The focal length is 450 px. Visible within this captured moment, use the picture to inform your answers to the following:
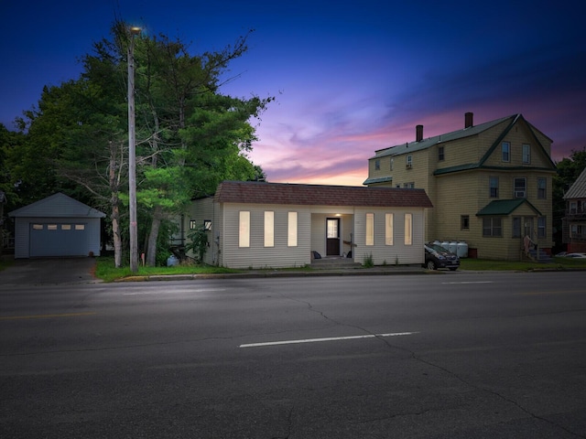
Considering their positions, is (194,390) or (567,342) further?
(567,342)

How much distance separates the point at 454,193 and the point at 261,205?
2234cm

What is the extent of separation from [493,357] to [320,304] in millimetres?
5360

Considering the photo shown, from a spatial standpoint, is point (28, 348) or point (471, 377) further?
point (28, 348)

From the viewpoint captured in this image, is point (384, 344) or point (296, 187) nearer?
point (384, 344)

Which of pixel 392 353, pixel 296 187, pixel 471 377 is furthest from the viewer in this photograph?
pixel 296 187

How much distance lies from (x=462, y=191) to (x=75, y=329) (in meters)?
35.2

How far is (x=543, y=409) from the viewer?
508cm

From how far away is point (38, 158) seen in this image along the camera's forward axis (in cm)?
3850

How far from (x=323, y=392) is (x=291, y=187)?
1901 cm

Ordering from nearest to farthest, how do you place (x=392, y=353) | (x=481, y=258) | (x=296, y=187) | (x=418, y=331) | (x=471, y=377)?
(x=471, y=377) < (x=392, y=353) < (x=418, y=331) < (x=296, y=187) < (x=481, y=258)

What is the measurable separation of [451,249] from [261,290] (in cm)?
2609

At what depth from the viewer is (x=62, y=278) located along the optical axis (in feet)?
61.2

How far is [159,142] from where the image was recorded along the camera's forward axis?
24438mm

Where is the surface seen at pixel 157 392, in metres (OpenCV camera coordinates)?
(-1.60, 2.06, 5.37)

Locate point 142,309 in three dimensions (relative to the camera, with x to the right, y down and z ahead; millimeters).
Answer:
(-3629, 2173, 10891)

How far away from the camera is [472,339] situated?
8.23 m

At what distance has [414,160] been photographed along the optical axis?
42.5 metres

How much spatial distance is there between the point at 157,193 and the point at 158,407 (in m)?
17.9

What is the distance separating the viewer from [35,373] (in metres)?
6.06

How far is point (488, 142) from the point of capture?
37.1 meters

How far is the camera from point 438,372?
6301mm

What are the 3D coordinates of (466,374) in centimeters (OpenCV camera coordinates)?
(239, 214, 623)
